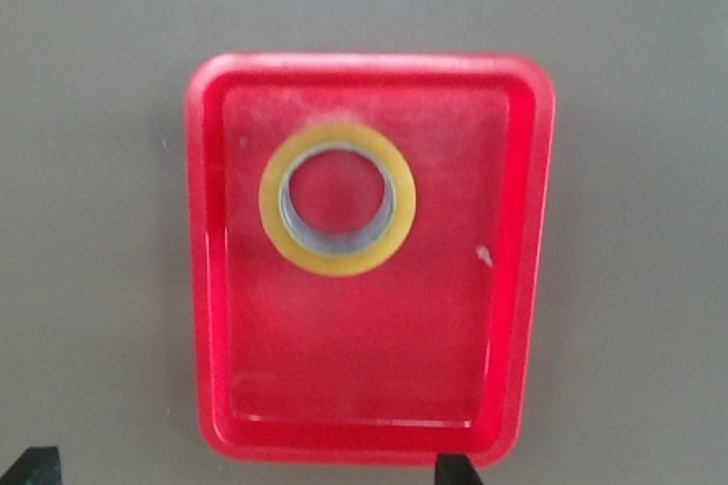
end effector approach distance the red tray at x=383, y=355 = 37 cm
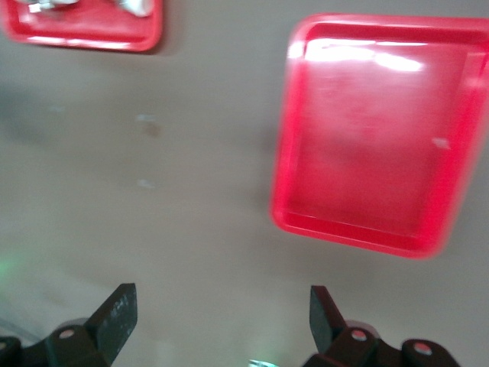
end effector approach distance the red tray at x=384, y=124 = 29 cm
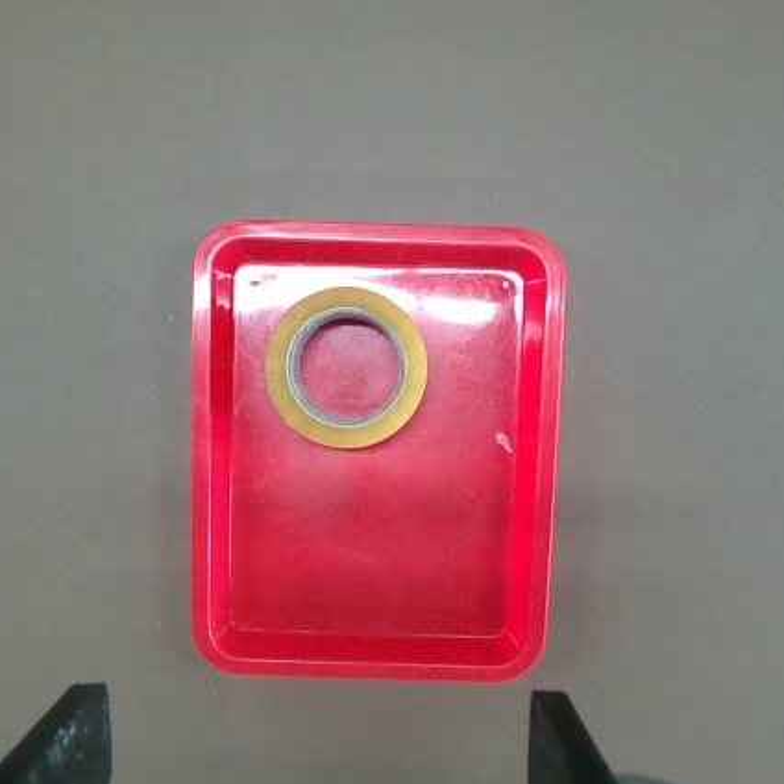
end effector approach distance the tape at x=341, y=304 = 34 cm
